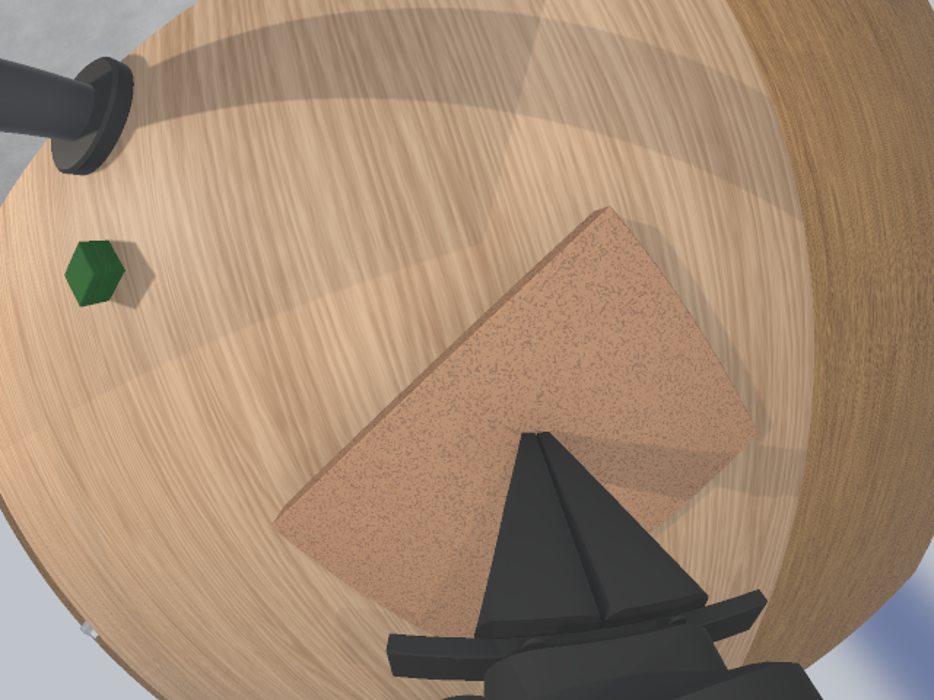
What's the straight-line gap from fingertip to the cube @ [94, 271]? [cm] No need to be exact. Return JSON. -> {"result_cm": 28}
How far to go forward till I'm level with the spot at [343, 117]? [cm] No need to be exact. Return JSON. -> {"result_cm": 2}
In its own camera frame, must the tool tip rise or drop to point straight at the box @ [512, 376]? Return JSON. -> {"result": "up"}
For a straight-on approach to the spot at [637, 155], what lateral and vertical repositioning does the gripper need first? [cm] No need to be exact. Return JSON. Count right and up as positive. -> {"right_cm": 6, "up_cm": 15}
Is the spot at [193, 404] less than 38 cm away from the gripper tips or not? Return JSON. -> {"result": true}
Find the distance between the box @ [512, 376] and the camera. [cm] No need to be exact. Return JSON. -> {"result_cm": 17}
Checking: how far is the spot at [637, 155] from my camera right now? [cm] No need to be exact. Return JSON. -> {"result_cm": 17}
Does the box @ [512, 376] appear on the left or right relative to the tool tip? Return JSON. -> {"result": "left"}
